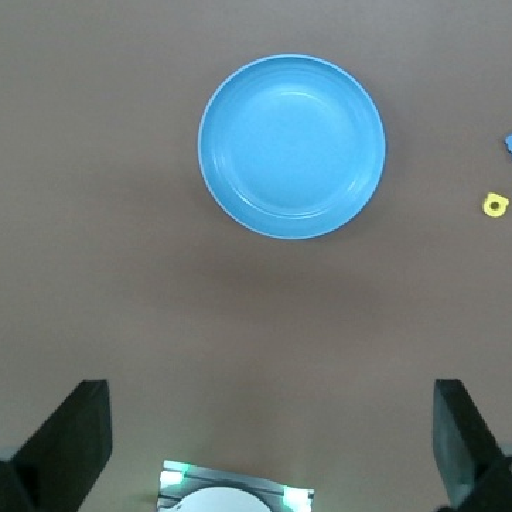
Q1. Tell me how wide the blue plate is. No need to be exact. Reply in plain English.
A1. Around 8 inches across.

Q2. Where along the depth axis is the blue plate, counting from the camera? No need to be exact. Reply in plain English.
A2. Somewhere near 23 inches.

